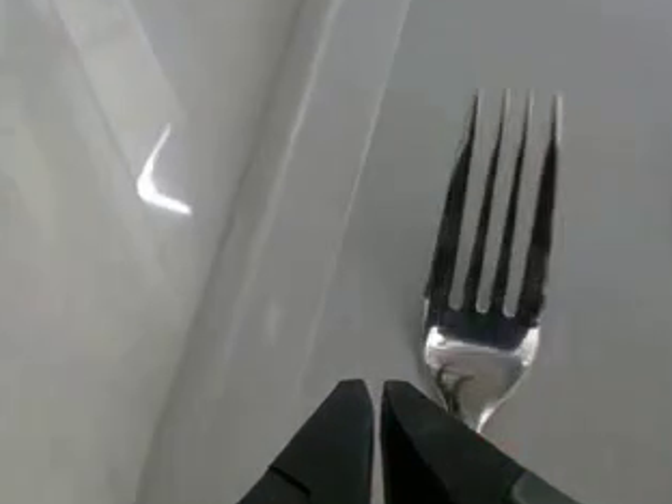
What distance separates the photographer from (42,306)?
0.600ft

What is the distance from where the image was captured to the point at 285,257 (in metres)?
0.17

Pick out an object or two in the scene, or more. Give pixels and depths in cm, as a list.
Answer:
- fork (479, 362): 15.0 cm

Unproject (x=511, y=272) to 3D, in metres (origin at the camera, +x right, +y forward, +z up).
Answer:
(0.039, 0.156, -0.005)

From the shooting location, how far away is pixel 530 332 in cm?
15.1

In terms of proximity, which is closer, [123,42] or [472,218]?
[472,218]

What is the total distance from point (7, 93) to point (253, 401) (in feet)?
0.42

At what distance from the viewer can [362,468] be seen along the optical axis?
7.4cm

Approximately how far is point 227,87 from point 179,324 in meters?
0.07

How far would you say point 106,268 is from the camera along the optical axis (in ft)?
0.60

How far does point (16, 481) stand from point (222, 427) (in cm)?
5.8

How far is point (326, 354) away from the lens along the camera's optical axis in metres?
0.16

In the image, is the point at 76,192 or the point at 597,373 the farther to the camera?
the point at 76,192

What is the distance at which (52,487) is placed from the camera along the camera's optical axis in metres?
0.16

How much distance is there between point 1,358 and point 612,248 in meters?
0.15

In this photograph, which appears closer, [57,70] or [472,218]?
[472,218]

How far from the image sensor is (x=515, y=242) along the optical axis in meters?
0.16

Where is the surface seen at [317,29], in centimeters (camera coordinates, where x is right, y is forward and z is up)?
(-0.5, 18.7, 5.8)
